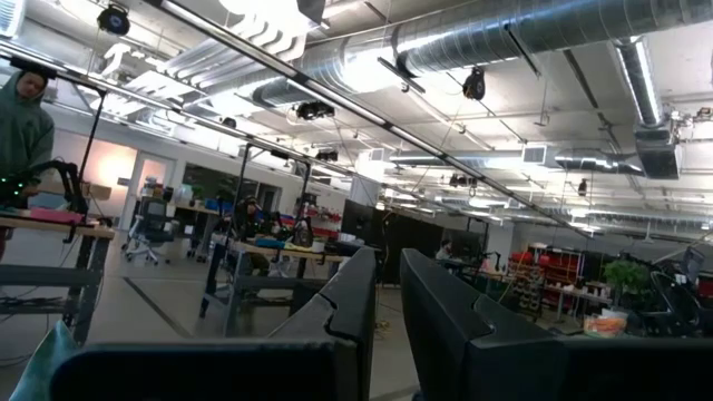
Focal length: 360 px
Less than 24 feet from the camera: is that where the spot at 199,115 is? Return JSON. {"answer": true}
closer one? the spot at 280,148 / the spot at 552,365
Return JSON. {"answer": "spot at 552,365"}
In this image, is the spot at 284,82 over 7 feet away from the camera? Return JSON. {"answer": true}
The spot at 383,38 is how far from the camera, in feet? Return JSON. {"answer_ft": 9.5}
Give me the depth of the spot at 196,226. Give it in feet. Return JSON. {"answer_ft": 18.9}
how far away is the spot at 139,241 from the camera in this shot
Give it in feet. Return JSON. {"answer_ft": 17.4}
